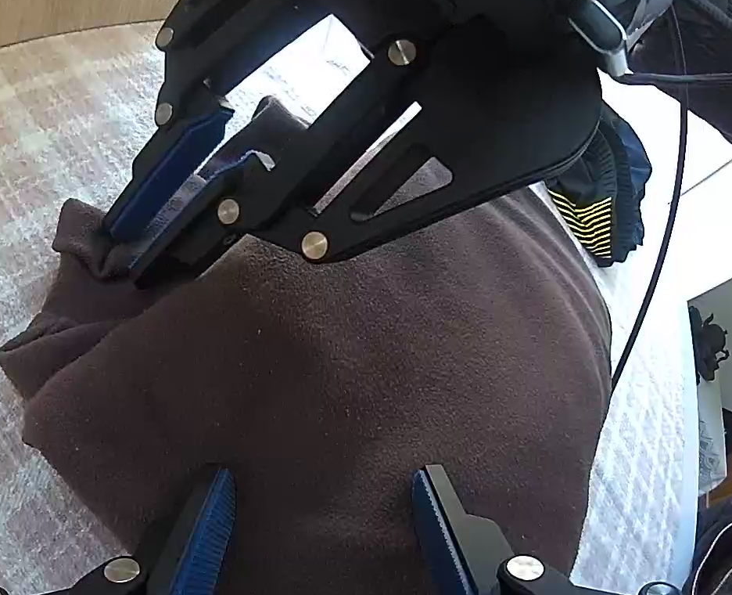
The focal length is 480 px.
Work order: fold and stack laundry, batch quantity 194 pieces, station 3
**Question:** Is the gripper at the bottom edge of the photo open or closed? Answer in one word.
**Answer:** Open

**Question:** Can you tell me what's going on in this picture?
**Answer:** Two black grippers with blue finger pads are at a piece of brown cloth on a table with a pale checked cover, and a dark item with yellow stripes lies behind it.

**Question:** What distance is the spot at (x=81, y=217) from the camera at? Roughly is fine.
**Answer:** 149 millimeters

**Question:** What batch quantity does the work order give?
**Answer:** 194 pieces

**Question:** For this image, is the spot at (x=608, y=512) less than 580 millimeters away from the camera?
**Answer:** yes

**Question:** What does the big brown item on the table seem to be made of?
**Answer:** Soft fleece-like fabric

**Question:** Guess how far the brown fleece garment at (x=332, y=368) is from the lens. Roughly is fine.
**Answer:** 141 millimeters

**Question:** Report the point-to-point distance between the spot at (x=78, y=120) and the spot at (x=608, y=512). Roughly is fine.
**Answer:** 403 millimeters

